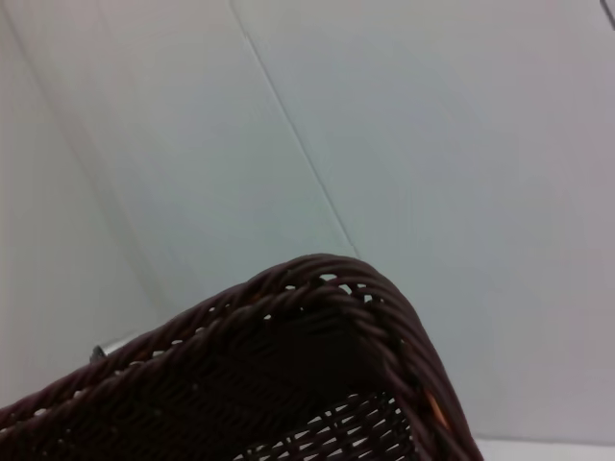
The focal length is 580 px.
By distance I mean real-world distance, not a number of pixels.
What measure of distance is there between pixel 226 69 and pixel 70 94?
346mm

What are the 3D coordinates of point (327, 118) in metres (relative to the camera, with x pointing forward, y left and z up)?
(0.657, -0.015, 0.128)

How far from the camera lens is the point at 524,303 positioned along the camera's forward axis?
569 millimetres

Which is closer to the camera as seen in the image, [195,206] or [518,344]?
[518,344]

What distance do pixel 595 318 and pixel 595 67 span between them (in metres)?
0.218

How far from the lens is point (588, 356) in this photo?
53.9 centimetres

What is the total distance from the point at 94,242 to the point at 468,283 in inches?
24.17

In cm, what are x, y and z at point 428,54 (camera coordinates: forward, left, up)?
(54.7, -10.7, 16.6)

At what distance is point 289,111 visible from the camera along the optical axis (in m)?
0.687

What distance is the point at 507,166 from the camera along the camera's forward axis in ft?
1.739

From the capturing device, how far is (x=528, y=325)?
574 mm

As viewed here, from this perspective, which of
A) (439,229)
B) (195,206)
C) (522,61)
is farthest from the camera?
(195,206)

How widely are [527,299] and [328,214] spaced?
248 mm

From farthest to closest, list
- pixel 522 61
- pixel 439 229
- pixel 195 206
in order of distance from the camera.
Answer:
pixel 195 206 > pixel 439 229 > pixel 522 61

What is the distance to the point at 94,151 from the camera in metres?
0.940

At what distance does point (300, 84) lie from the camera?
665 mm

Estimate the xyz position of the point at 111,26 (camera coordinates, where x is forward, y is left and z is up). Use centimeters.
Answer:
(81.5, 28.0, 28.5)

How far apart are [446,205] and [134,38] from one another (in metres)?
0.490

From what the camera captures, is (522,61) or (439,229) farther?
(439,229)

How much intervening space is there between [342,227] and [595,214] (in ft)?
0.946

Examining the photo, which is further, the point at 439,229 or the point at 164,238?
the point at 164,238

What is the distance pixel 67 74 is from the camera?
0.912m

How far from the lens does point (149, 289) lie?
987 mm
